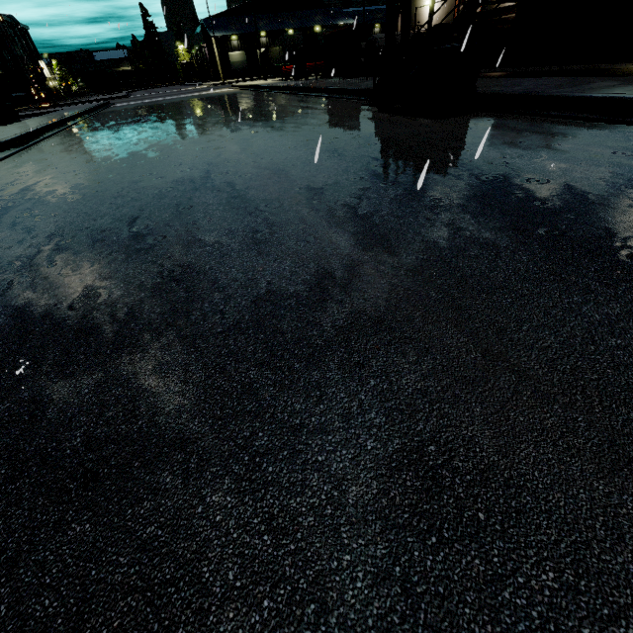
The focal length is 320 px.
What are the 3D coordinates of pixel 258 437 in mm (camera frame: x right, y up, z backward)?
(-239, -499, -1305)

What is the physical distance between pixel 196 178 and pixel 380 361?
4.46 metres

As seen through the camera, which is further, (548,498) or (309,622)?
(548,498)

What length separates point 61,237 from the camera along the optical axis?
3.35 meters

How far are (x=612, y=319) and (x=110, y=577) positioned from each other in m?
2.39

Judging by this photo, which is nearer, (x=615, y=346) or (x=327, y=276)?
(x=615, y=346)

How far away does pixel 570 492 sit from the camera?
3.41 ft

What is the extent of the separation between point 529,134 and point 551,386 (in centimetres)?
519

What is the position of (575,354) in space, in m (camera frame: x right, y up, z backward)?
(1.21, -0.18, -1.48)

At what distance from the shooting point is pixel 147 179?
16.4ft

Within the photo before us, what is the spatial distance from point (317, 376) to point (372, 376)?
259 mm

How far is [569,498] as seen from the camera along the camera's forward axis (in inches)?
40.3

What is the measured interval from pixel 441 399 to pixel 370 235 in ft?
5.45

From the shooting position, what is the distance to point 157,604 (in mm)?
919

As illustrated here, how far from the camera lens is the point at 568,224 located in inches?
97.6

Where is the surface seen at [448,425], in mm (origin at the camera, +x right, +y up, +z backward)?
(527, -436, -1263)

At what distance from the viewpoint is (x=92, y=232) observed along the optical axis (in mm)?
3375

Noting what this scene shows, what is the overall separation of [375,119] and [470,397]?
7.91m

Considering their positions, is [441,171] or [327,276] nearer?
[327,276]

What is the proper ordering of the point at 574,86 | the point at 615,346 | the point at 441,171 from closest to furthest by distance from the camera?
the point at 615,346
the point at 441,171
the point at 574,86

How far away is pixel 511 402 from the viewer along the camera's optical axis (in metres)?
1.32

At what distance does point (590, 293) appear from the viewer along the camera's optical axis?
5.92 ft

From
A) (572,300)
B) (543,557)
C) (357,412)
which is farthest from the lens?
(572,300)
